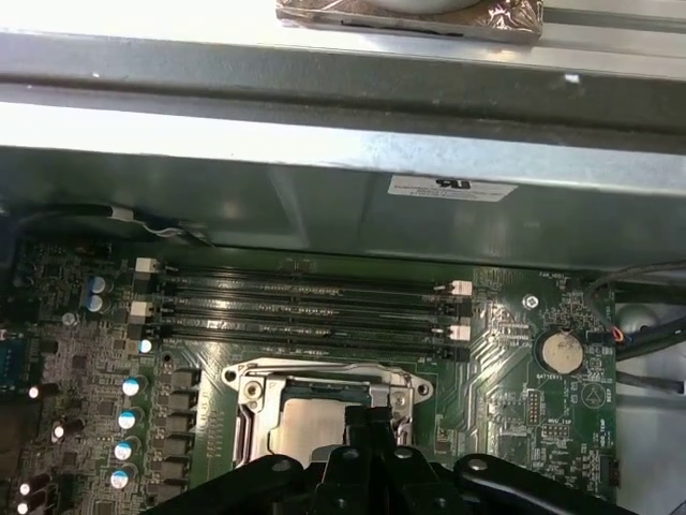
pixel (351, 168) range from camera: 2.6 in
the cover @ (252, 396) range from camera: 7.8 in
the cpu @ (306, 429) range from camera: 7.7 in
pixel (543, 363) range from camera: 8.1 in
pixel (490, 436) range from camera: 8.1 in
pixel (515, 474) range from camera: 4.1 in
